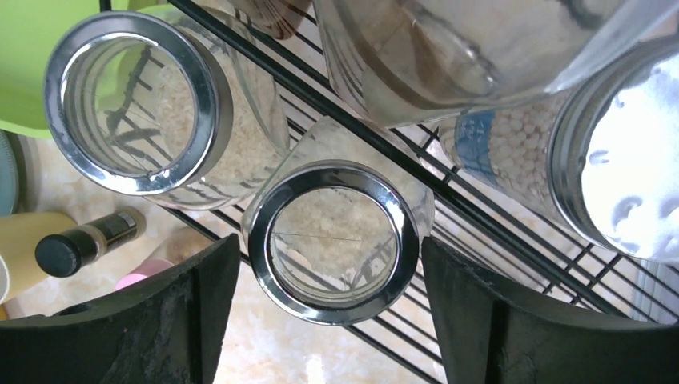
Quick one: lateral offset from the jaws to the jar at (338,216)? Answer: 3 mm to the right
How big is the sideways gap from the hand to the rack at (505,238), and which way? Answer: 69 mm to the right
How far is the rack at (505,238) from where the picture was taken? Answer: ~135 mm
